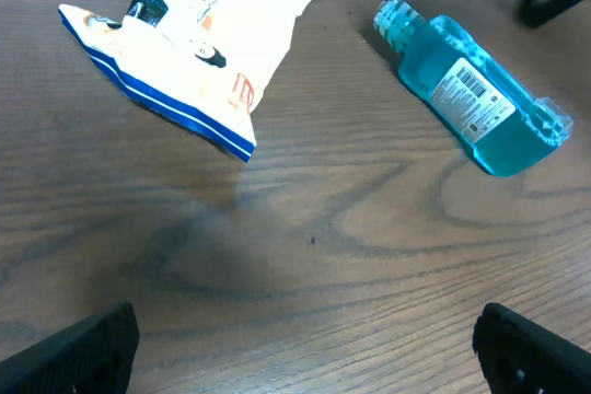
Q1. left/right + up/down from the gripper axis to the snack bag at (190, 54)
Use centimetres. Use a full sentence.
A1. The gripper should go 6.0 cm to the left and 5.8 cm up.

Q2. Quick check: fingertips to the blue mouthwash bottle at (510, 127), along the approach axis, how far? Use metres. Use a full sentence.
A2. Along where the gripper points, the separation between its tips and the blue mouthwash bottle at (510, 127) is 0.197 m.

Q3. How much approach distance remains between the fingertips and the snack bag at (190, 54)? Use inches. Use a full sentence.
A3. The along-axis distance from the fingertips to the snack bag at (190, 54) works out to 5.2 in.

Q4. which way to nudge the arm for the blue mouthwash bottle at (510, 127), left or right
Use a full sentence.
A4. To line up with the blue mouthwash bottle at (510, 127), the gripper must shift right.

